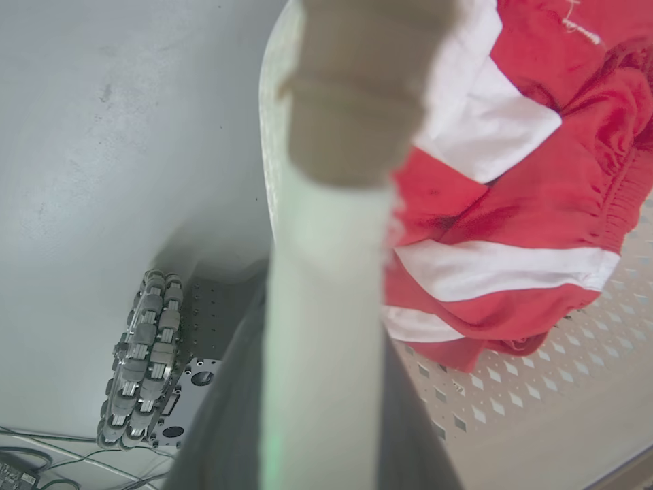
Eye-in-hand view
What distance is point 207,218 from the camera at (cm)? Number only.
43.7
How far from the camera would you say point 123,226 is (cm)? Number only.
40.7
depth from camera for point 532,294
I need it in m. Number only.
0.177
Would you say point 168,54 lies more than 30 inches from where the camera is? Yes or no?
No
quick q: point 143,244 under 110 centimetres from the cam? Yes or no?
Yes
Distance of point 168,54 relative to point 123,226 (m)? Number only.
0.210
